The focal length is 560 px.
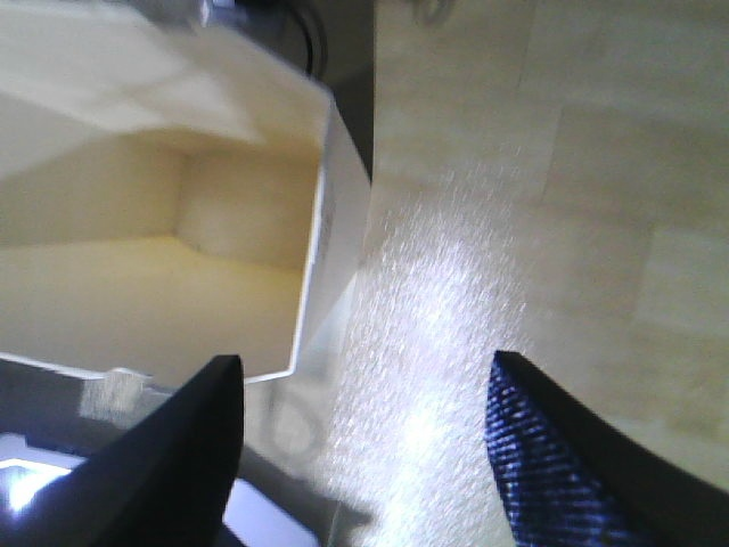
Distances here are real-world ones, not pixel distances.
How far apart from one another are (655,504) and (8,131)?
20.90 inches

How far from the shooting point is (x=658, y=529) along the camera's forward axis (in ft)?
0.202

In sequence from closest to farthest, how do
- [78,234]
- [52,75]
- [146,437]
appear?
[146,437]
[52,75]
[78,234]

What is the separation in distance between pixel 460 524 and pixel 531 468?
77.9 centimetres

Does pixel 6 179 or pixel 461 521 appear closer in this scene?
pixel 6 179

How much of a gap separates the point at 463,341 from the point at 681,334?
0.298 metres

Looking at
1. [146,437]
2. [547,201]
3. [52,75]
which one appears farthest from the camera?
[547,201]

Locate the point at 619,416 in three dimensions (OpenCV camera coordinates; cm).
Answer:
(31.5, 20.1, 71.1)

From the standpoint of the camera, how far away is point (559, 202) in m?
0.774

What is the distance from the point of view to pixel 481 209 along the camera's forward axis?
0.829 m

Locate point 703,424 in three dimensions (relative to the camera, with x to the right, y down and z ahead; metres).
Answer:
(0.425, 0.214, 0.721)

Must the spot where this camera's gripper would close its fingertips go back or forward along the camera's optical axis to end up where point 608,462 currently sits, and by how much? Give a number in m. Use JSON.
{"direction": "back", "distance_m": 0.043}

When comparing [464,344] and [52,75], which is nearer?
[52,75]

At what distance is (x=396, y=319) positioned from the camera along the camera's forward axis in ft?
2.739

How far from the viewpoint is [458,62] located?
0.816 meters

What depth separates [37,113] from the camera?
0.499m

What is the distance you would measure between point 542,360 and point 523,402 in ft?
2.088

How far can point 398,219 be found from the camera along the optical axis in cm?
82.7

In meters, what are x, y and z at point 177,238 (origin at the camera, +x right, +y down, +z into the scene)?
(-0.279, -0.025, 0.837)

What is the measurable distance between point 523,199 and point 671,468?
75.0cm

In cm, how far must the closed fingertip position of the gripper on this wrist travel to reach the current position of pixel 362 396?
73.9

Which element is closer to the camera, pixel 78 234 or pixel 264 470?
pixel 78 234

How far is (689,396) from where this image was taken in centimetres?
76.7

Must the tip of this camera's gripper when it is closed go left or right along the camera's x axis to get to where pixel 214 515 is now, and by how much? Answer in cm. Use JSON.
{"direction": "left", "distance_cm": 2.7}

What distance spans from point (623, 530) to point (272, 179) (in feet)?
2.609

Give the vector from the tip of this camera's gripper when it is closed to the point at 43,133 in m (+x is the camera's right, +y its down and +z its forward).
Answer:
(-0.291, -0.140, 0.394)

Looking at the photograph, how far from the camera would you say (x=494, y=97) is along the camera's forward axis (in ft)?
2.659
